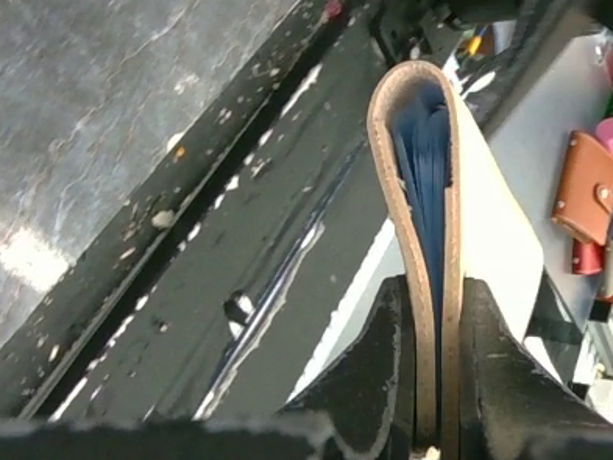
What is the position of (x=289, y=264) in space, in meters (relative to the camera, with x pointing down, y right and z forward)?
(0.019, -0.008, 0.389)

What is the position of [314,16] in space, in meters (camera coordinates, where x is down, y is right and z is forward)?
(-0.127, 0.006, 0.404)

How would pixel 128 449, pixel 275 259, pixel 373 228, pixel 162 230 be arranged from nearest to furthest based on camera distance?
pixel 128 449 < pixel 162 230 < pixel 275 259 < pixel 373 228

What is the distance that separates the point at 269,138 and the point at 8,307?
0.151 metres

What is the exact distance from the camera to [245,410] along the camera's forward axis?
0.372m

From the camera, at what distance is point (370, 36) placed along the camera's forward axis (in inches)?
17.15

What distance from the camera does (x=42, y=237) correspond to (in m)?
0.294

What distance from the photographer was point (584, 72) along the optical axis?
71.9cm

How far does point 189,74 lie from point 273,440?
0.320 m

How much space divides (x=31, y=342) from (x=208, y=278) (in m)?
0.084

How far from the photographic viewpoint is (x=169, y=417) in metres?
0.342

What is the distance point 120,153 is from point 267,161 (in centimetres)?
8.5

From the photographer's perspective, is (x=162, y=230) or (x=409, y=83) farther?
(x=162, y=230)

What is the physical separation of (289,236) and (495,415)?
1.054 ft

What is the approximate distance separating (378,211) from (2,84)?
23.5 centimetres

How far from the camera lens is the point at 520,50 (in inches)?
7.12

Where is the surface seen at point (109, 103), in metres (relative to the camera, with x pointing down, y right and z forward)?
(-0.054, -0.081, 0.309)

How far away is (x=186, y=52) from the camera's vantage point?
1.099ft

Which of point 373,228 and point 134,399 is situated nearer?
point 134,399

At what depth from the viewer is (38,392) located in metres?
0.304

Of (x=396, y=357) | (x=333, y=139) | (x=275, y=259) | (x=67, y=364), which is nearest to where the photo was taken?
(x=396, y=357)

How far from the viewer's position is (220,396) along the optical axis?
0.358m
